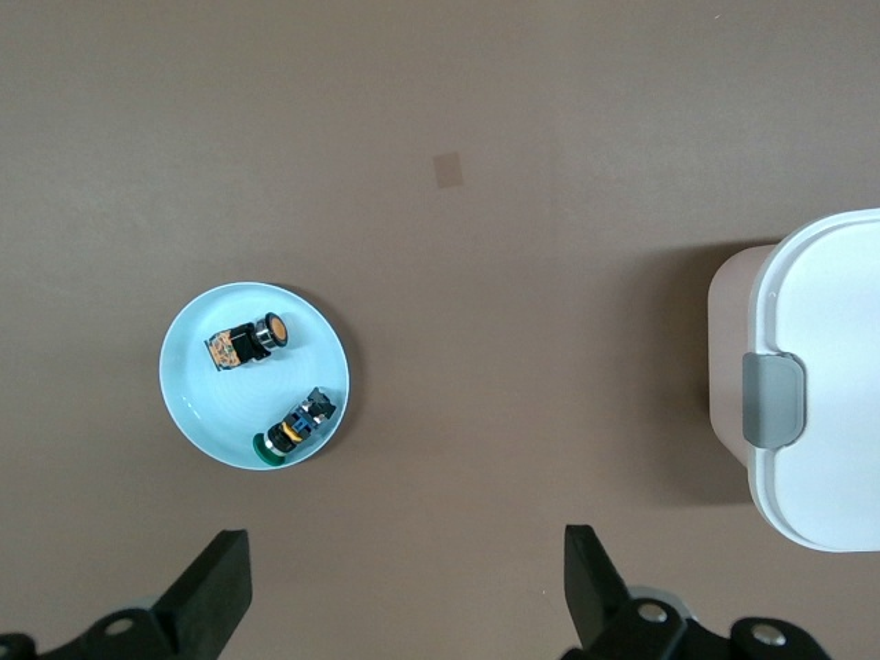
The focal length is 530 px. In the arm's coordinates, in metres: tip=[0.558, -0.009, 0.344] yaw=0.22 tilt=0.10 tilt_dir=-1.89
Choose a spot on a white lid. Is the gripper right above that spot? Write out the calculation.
White lid: pixel (817, 285)
Going straight down, the gripper lands at: (453, 336)
Gap right in the picture ≈ 0.241 m
Gap up in the picture ≈ 0.059 m
Picture right, in the arm's axes = (cos(yaw), sin(yaw)) = (cos(0.22), sin(0.22)) = (0.976, 0.218)
Picture up, in the arm's axes = (-sin(yaw), cos(yaw)) = (-0.218, 0.976)
Move = gap right × picture right + gap up × picture up = 0.241 × (0.976, 0.218) + 0.059 × (-0.218, 0.976) = (0.222, 0.110) m
Target = tip + move = (0.558, -0.009) + (0.222, 0.110) = (0.780, 0.101) m
Length of the move = √(0.222² + 0.110²) = 0.248 m
Lined up (within 0.02 m)? 0.248 ≥ 0.02, so no
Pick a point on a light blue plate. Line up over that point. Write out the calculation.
Light blue plate: pixel (222, 409)
Going straight down, the gripper lands at: (453, 336)
Gap right in the picture ≈ -0.233 m
Gap up in the picture ≈ -0.072 m
Picture right, in the arm's axes = (cos(yaw), sin(yaw)) = (cos(0.22), sin(0.22)) = (0.976, 0.218)
Picture up, in the arm's axes = (-sin(yaw), cos(yaw)) = (-0.218, 0.976)
Move = gap right × picture right + gap up × picture up = -0.233 × (0.976, 0.218) + (-0.072) × (-0.218, 0.976) = (-0.212, -0.121) m
Target = tip + move = (0.558, -0.009) + (-0.212, -0.121) = (0.346, -0.130) m
Length of the move = √((-0.212)² + (-0.121)²) = 0.244 m
Lined up to begin with (within 0.02 m)? 0.244 ≥ 0.02, so no
